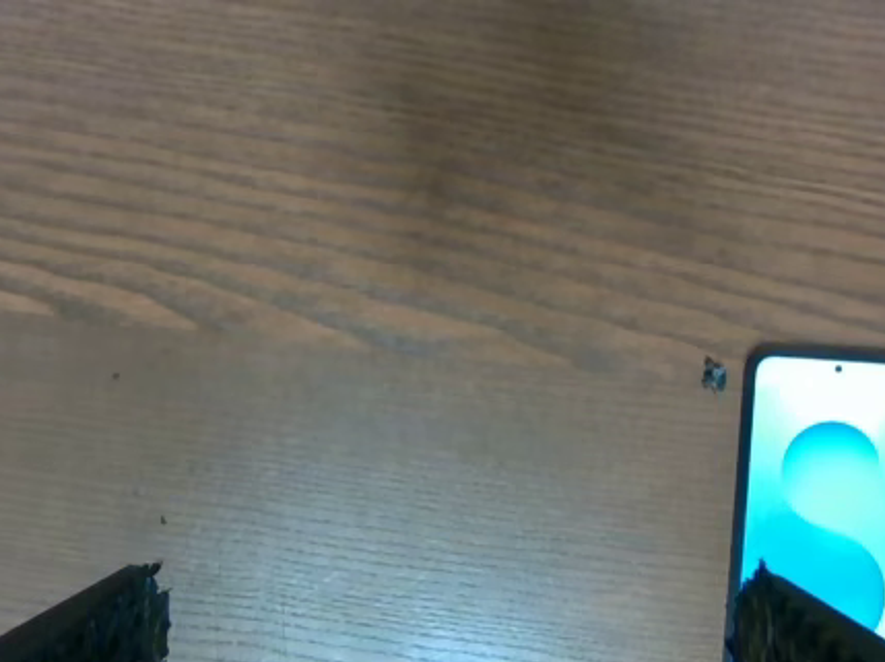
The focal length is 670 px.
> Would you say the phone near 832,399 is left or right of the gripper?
right
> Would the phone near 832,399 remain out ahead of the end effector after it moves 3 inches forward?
yes
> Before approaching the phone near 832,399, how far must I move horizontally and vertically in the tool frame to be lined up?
right by 6.3 inches, then down by 2.5 inches
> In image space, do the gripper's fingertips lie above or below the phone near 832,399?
below
